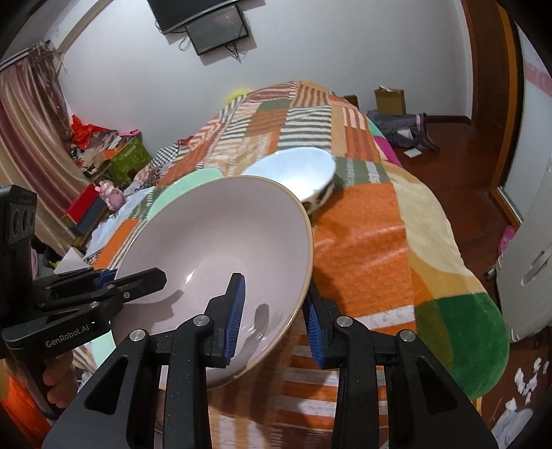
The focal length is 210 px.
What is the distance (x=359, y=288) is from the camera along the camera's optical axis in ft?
0.542

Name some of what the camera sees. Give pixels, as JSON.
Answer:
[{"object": "wooden floor", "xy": [465, 155]}]

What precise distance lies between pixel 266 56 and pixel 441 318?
5.442ft

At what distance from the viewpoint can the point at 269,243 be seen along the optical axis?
0.154 meters

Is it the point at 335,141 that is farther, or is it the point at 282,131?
the point at 282,131

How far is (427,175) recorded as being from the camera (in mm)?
999

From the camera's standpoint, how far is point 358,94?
4.297ft

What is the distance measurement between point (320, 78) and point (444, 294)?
1635mm

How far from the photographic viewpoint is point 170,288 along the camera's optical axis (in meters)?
0.167

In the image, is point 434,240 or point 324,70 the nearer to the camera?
point 434,240

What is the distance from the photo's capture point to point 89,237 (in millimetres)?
907

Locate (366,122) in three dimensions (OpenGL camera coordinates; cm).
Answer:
(25.6, 28.2, -47.0)

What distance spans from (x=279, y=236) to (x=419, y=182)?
0.858 ft

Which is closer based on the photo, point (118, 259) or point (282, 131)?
point (118, 259)

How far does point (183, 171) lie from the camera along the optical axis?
52.8cm

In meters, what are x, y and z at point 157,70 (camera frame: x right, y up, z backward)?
(-0.886, 1.253, -1.156)

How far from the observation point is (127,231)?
43.9 cm

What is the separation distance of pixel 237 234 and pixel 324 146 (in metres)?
0.348
